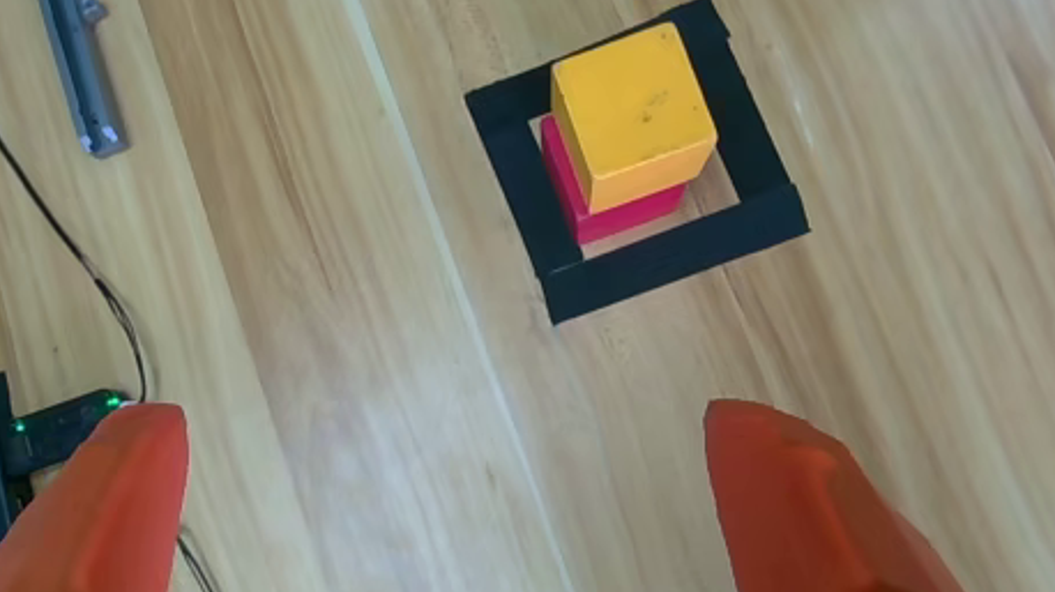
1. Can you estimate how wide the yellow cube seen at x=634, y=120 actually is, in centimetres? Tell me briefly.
I'd estimate 4.2 cm.
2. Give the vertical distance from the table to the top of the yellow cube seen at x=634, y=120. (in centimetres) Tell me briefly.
It reaches 8.0 cm.
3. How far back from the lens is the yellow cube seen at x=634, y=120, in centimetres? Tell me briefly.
I'd say 27.3 cm.
